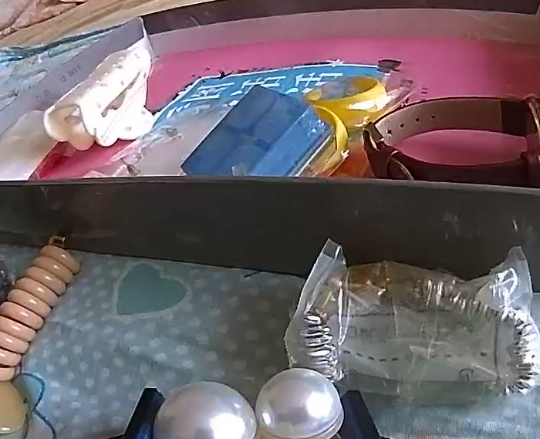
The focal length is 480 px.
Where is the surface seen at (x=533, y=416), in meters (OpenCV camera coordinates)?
(0.068, 0.048, 0.100)

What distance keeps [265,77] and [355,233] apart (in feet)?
0.551

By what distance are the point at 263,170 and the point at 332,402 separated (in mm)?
74

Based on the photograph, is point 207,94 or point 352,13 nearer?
point 207,94

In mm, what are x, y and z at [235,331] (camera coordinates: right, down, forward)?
(-10, 33, 138)

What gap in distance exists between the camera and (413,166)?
150 mm

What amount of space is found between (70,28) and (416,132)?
60.4cm

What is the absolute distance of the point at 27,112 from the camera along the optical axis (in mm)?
263

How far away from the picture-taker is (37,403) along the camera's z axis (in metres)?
0.136

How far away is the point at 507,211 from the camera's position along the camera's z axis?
0.100m

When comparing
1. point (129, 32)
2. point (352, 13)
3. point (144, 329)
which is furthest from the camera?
point (129, 32)

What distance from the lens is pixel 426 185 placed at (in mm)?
104

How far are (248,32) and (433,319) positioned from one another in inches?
10.97

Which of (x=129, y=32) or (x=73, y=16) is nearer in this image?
(x=129, y=32)

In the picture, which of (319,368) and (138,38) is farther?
(138,38)

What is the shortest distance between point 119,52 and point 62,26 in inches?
21.23

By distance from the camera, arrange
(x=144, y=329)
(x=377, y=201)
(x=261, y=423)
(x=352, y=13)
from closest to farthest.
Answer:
(x=261, y=423) < (x=377, y=201) < (x=144, y=329) < (x=352, y=13)

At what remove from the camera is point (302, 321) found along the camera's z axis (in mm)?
111

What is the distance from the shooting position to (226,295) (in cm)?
14.7

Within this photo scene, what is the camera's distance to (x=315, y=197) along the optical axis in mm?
118

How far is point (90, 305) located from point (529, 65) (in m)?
0.252

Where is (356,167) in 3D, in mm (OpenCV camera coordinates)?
(32, -20, 175)

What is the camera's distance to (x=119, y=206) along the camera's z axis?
0.483ft
